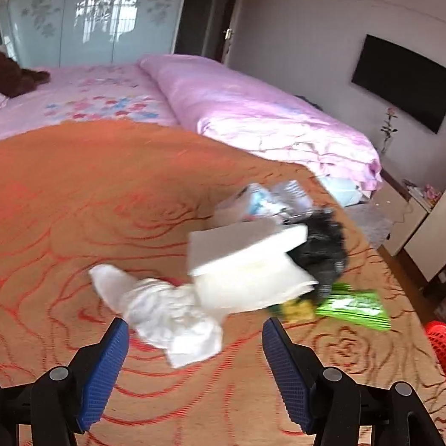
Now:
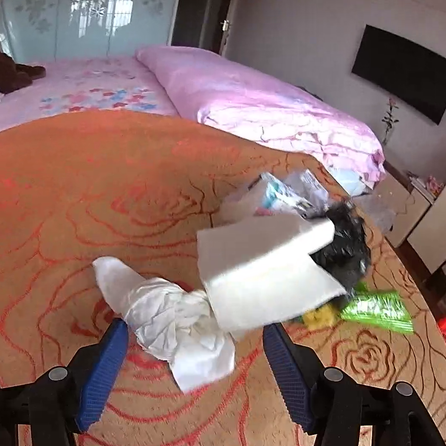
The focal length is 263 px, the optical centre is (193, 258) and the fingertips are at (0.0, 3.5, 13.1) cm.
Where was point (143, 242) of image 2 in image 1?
[144, 243]
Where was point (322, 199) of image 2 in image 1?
[306, 206]
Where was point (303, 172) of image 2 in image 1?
[289, 182]
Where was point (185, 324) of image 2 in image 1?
[177, 315]
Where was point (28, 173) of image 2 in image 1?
[35, 179]
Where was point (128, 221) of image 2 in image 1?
[129, 224]
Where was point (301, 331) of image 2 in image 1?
[284, 325]
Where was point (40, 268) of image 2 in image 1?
[51, 264]
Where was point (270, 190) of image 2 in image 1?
[256, 199]
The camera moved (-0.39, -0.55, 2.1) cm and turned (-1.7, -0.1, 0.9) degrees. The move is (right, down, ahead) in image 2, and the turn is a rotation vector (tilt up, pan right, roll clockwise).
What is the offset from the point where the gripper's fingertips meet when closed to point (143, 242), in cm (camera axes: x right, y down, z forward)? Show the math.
Same point in image 1: (144, 243)
Lens distortion: small
With the camera's turn undone = (144, 243) rotated by (1.7, 0.1, -0.9) degrees = (144, 236)
Parallax in y = 236 - 242 = -6 px, too small to triangulate
Depth by eye ≈ 16.7 cm
Right of the camera = (x - centre x) × depth / focal length = (143 - 193) × 16.7 / 263 = -3.2 cm
Down from the camera = (y - centre y) × depth / focal length = (242 - 258) × 16.7 / 263 = -1.0 cm
From the fingertips = (right, down, depth) - fingertips = (-3.2, -1.0, 16.7) - (0.0, 3.5, 13.1) = (-3.2, -4.5, 3.6) cm
Would the fingertips close on that exact spot? no
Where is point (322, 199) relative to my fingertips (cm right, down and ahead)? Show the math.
Same point in image 1: (306, 206)
Lens distortion: too large to triangulate
Depth by eye ≈ 16.4 cm
Right of the camera ≈ 9.0 cm
Down from the camera ≈ -4.1 cm
From the fingertips = (right, down, depth) - fingertips = (9.0, -4.1, 16.4) - (0.0, 3.5, 13.1) = (9.0, -7.6, 3.3) cm
Would the fingertips close on that exact spot? no
